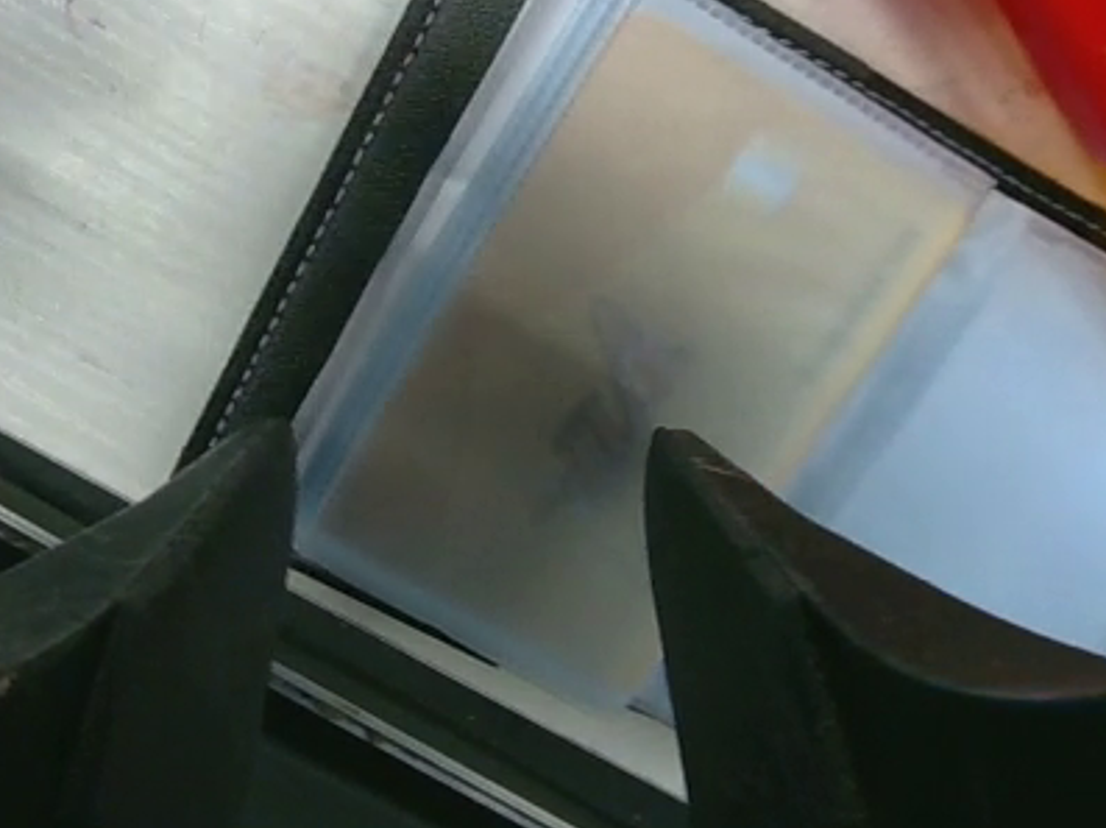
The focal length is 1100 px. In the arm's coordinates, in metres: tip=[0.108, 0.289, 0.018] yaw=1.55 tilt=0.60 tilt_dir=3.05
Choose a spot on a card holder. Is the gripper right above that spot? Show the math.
Card holder: pixel (784, 263)
Going straight down, the gripper lands at: (466, 427)
Gap right in the image: about 0.043 m
Gap up in the image: about 0.024 m
Image right, in the arm's axes = (cos(yaw), sin(yaw)) = (cos(1.55), sin(1.55)) = (0.021, 1.000)
Image up, in the arm's axes = (-sin(yaw), cos(yaw)) = (-1.000, 0.021)
Move = gap right * image right + gap up * image up = 0.043 * (0.021, 1.000) + 0.024 * (-1.000, 0.021) = (-0.023, 0.044) m
New position = tip + move = (0.108, 0.289) + (-0.023, 0.044) = (0.085, 0.333) m
Distance to move = sqrt((-0.023)^2 + 0.044^2) = 0.050 m
Lined up (within 0.02 m)? 0.050 >= 0.02, so no
